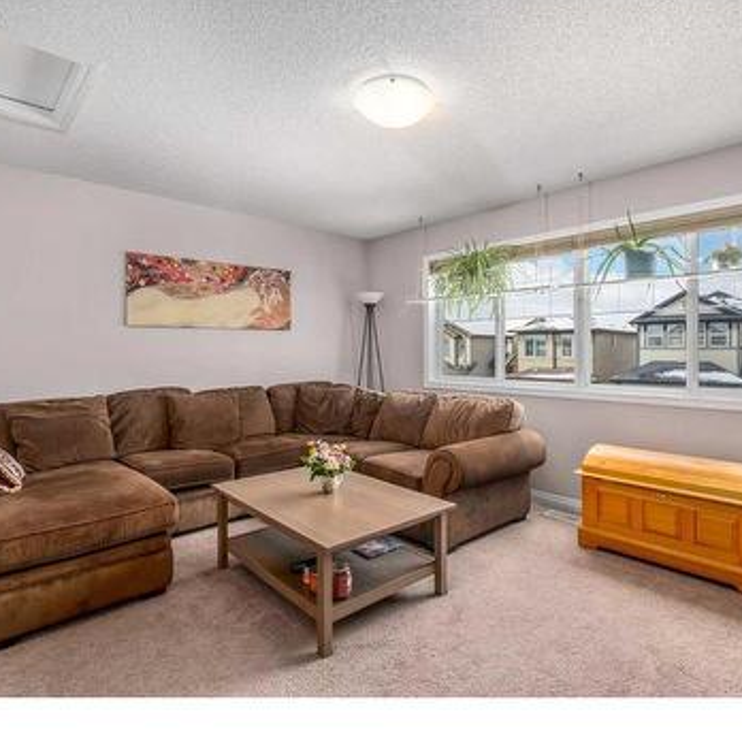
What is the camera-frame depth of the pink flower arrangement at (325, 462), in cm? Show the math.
Edge pixels: (301, 460), (354, 460)
True size across the view ≈ 27.7 cm
Apparent size = 354 - 301 = 53 px
Focal length ≈ 480 px
Distance = focal length · true size / apparent size = 480 · 27.7 / 53 = 250.9 cm
